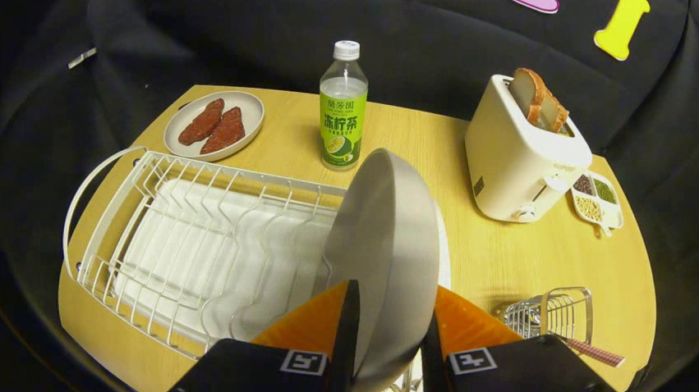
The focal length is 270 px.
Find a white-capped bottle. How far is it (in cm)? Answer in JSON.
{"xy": [343, 81], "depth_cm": 29.2}
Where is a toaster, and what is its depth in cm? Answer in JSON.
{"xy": [530, 161], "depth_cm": 28.3}
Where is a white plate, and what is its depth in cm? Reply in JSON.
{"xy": [241, 99], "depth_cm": 45.3}
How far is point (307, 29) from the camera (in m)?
0.464
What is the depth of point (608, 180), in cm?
46.5
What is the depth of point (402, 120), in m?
0.518
